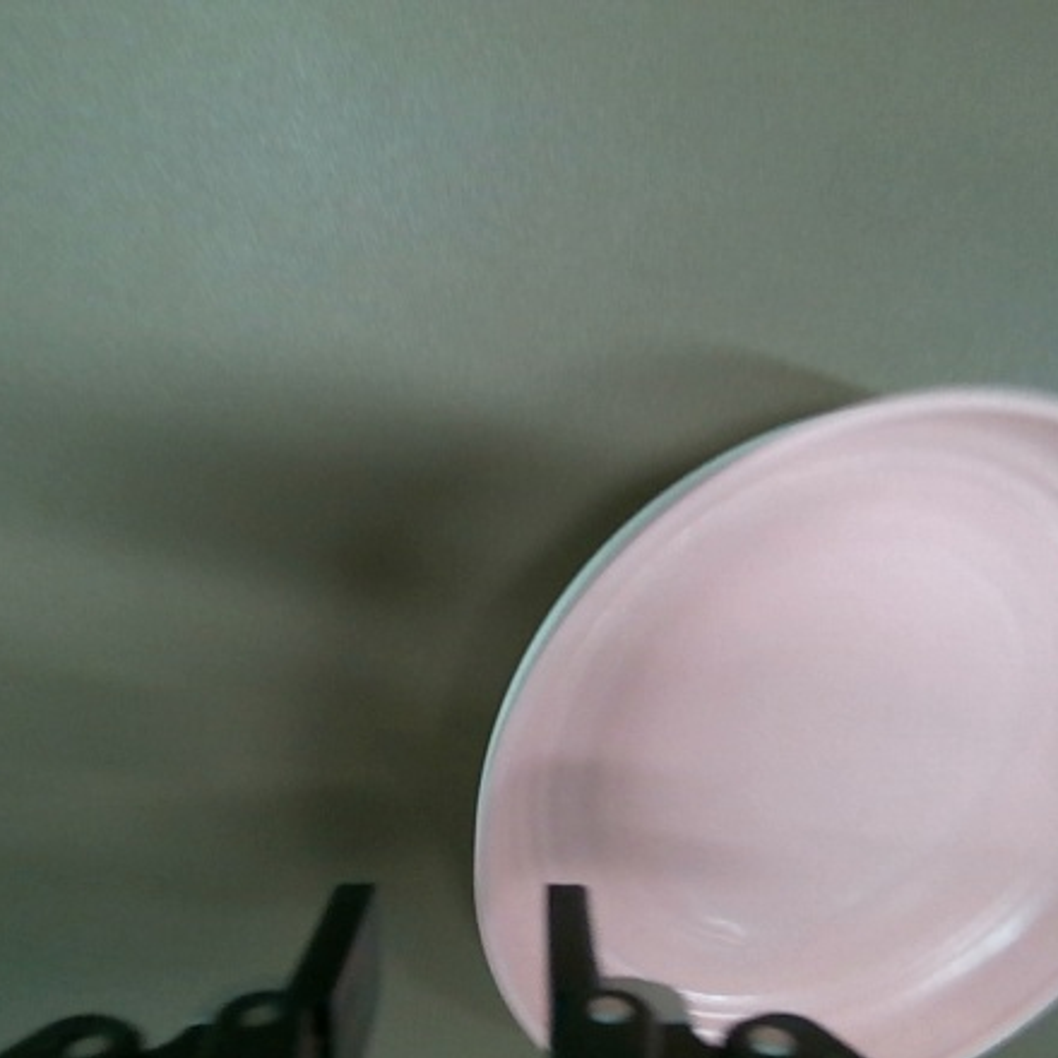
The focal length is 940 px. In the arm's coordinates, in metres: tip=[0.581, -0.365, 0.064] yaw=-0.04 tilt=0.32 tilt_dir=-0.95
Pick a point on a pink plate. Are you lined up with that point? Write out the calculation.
Pink plate: pixel (874, 749)
Going straight down, the gripper lands at: (418, 753)
Offset right in the image: about 0.120 m
Offset up in the image: about -0.010 m
Image right, in the arm's axes = (cos(yaw), sin(yaw)) = (cos(-0.04), sin(-0.04)) = (0.999, -0.040)
Image up, in the arm's axes = (-sin(yaw), cos(yaw)) = (0.040, 0.999)
Move = offset right * image right + offset up * image up = 0.120 * (0.999, -0.040) + (-0.010) * (0.040, 0.999) = (0.119, -0.015) m
Target = tip + move = (0.581, -0.365) + (0.119, -0.015) = (0.700, -0.380) m
Length of the move = sqrt(0.119^2 + (-0.015)^2) = 0.120 m
Lined up (within 0.02 m)? 0.120 >= 0.02, so no
